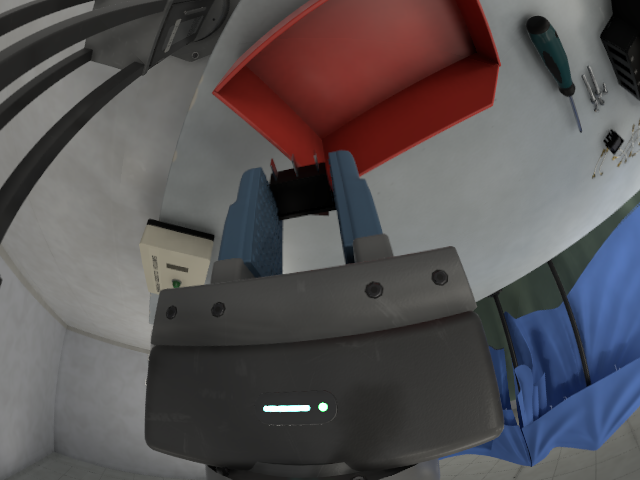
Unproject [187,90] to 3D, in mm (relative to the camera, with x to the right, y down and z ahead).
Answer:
(-502, -566, 772)

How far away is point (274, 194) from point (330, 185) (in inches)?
1.07

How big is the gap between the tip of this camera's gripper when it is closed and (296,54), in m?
0.106

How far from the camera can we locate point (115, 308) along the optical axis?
2504 millimetres

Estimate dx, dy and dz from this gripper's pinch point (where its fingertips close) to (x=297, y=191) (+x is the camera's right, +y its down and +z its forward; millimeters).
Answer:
(-2, 4, -9)

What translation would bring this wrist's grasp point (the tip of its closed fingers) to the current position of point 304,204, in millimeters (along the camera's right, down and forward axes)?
(1, 9, -3)

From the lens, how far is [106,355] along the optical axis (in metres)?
3.853

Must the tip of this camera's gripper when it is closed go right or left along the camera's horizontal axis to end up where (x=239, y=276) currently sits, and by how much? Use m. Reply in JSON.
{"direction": "left", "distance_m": 0.017}

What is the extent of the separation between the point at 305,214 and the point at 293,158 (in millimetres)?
30

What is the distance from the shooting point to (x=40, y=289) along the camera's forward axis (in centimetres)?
210.0

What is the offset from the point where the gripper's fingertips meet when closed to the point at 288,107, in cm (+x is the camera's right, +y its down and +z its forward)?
(-1.6, -7.5, 5.1)

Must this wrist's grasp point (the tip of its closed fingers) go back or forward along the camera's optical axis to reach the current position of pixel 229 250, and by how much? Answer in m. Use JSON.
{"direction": "back", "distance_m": 0.041}

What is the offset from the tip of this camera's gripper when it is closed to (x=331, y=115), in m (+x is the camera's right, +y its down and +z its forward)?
(0.018, -0.074, 0.063)

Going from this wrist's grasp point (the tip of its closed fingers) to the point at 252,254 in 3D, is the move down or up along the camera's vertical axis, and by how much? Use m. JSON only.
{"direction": "down", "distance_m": 0.031}

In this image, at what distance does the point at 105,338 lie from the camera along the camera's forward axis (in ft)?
13.183

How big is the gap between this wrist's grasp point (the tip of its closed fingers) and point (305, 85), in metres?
0.098

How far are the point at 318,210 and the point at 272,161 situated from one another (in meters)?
0.033

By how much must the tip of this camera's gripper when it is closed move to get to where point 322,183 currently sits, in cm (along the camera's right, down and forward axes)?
(1.0, 0.0, -1.1)

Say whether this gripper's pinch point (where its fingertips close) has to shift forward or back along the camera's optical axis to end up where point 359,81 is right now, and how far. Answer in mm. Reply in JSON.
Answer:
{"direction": "forward", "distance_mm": 39}

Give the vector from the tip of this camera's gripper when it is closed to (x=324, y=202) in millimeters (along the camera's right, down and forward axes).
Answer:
(11, 8, -3)
